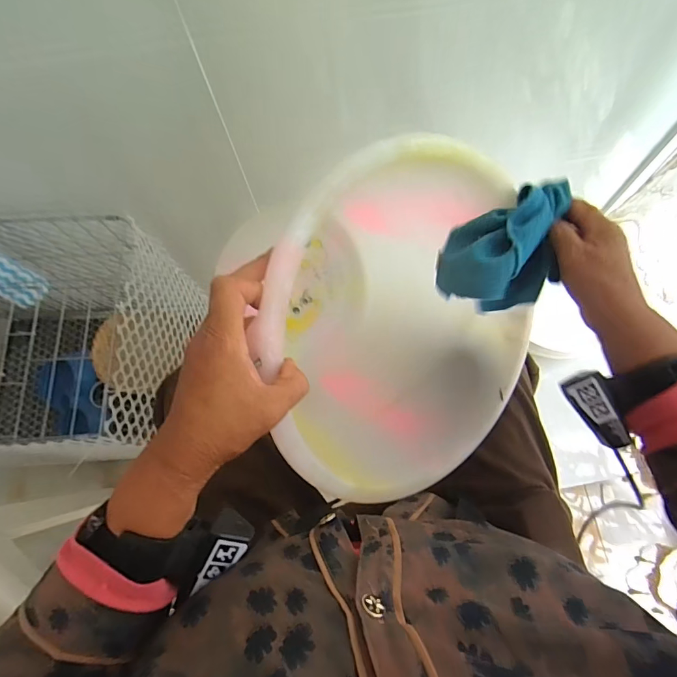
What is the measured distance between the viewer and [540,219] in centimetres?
36.2

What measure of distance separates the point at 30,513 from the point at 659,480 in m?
0.769

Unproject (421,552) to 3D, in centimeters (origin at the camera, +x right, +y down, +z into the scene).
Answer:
(5.6, 14.4, 25.9)

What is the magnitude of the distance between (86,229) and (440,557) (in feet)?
2.398

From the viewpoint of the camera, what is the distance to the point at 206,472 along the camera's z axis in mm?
267

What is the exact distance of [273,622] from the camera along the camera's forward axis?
0.223m

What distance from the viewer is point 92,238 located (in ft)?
2.383

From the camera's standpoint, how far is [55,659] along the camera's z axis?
234 millimetres

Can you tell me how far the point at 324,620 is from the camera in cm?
22.0

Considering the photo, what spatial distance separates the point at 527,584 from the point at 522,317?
11.13 inches

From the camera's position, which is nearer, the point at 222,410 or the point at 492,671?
the point at 492,671

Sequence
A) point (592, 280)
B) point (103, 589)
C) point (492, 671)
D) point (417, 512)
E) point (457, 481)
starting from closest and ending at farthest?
1. point (492, 671)
2. point (103, 589)
3. point (592, 280)
4. point (417, 512)
5. point (457, 481)

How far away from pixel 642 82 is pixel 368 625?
0.880 m

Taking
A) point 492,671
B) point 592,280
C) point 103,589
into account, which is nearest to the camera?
point 492,671

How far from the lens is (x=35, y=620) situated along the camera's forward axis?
0.246 m

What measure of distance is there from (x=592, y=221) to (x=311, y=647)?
1.269 ft

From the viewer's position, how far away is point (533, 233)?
0.359 m

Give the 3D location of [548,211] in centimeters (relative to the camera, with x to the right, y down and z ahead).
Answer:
(19.4, -11.5, 36.7)

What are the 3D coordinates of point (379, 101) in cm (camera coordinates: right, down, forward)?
(10.9, -59.1, 105.8)

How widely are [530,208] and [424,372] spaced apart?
0.232 m

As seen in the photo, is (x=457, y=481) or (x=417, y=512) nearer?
(x=417, y=512)

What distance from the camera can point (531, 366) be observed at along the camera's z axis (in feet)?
1.703

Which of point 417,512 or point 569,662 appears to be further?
point 417,512
